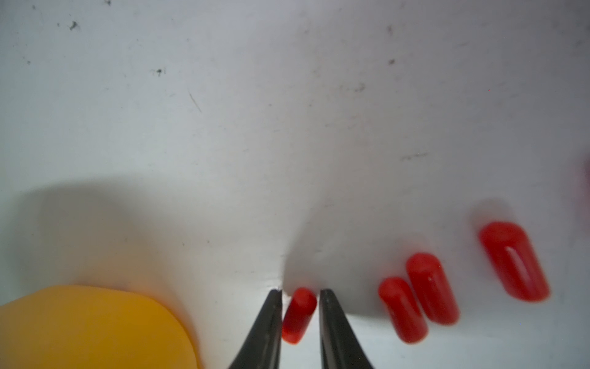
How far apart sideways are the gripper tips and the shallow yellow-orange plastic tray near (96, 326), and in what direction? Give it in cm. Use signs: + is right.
-8.8
